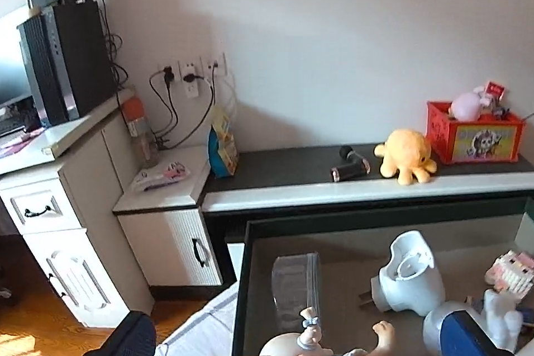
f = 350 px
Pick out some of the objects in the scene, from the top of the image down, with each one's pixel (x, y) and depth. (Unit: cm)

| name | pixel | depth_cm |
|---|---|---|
| black computer tower | [67, 65] | 75.7 |
| red toy box | [489, 138] | 102.1 |
| orange octopus plush | [407, 152] | 97.3 |
| clear plastic box | [295, 280] | 23.4 |
| white plastic device | [411, 280] | 23.0 |

